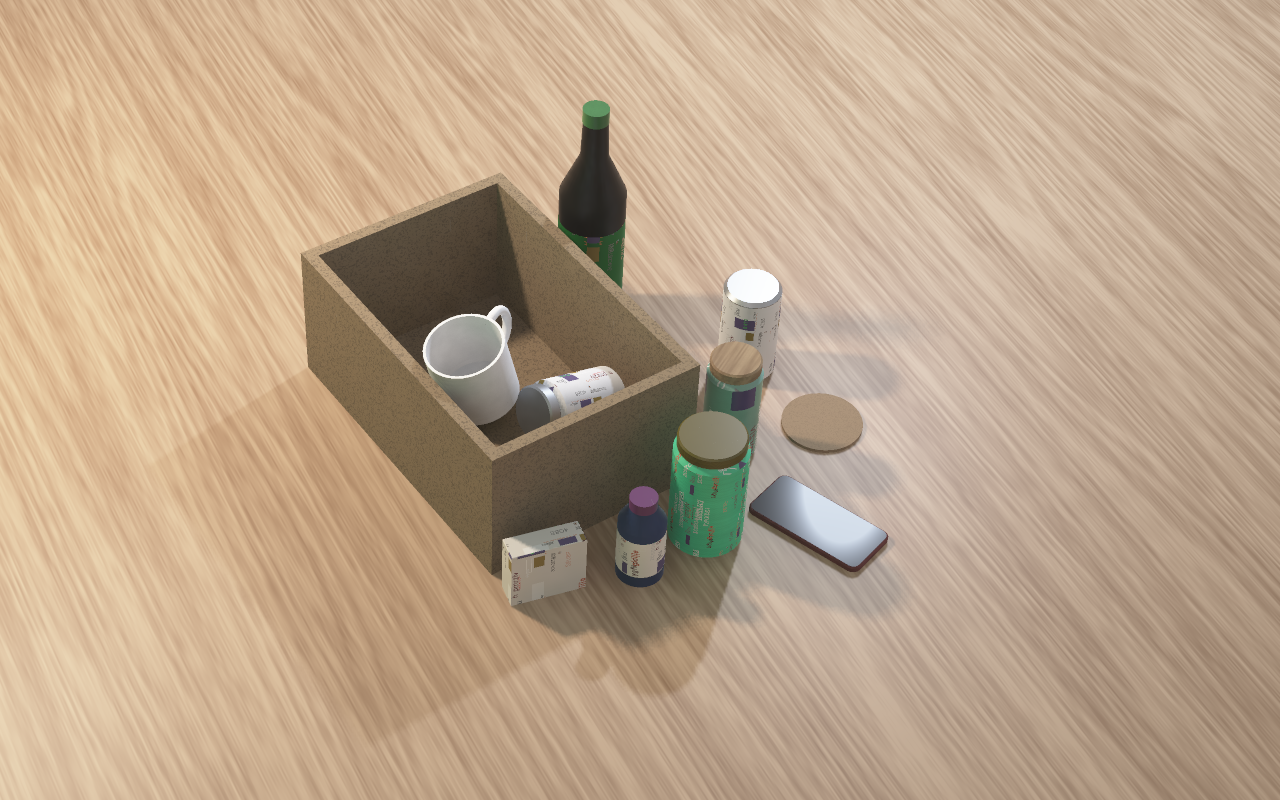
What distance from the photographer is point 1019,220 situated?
3.104 m

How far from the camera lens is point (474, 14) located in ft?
11.044

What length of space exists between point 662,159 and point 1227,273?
0.707m

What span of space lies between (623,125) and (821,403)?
552mm

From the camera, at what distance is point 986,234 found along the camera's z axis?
10.111 feet

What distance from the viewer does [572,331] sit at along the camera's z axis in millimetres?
2829

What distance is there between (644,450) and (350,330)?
342mm

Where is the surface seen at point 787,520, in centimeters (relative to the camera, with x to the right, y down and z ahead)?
(15.8, 12.9, 270.7)

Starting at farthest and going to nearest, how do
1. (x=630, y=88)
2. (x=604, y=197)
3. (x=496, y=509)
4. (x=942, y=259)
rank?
(x=630, y=88), (x=942, y=259), (x=604, y=197), (x=496, y=509)

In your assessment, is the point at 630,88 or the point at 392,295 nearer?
the point at 392,295

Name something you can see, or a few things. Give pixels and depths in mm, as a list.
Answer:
- coaster (821,423): 2824 mm
- can (752,312): 2792 mm

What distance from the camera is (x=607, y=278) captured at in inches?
107.61

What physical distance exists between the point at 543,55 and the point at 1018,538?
0.998 metres

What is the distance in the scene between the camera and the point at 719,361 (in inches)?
106.22

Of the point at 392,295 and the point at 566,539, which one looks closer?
the point at 566,539

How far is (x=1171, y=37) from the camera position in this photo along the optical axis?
133.81 inches

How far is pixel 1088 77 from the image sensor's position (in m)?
3.325

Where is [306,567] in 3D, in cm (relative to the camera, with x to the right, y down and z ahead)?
(-34.9, 17.5, 263.9)
